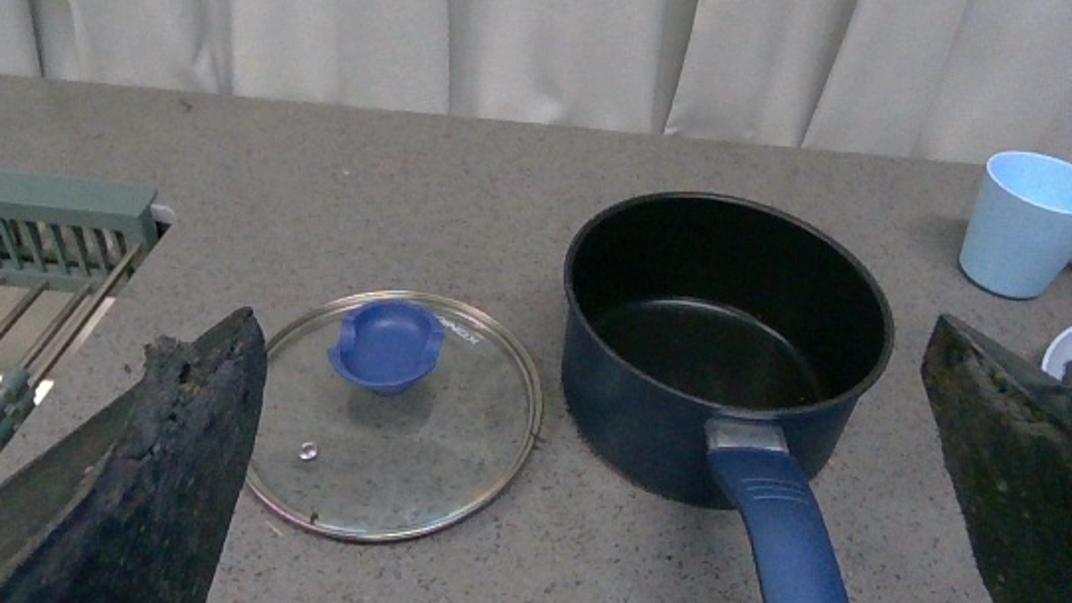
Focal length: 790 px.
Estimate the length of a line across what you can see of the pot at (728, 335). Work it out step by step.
Physical size ≈ 13.4 cm
Edges: (570, 408), (839, 433)
Size in pixels = sqrt((839 - 570)^2 + (433 - 408)^2) = 270 px
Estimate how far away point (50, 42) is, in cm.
74.1
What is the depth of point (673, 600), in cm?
35.4
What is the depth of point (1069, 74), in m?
0.648
